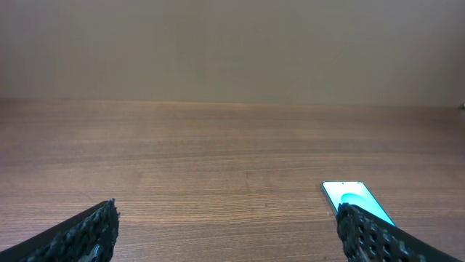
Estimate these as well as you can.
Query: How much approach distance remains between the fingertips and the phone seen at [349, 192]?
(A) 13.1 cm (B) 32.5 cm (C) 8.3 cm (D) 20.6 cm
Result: D
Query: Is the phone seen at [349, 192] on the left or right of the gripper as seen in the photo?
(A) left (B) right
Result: B
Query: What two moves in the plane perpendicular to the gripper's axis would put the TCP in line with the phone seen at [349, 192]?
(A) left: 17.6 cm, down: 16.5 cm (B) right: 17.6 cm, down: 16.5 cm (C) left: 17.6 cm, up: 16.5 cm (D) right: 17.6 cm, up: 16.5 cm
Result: B
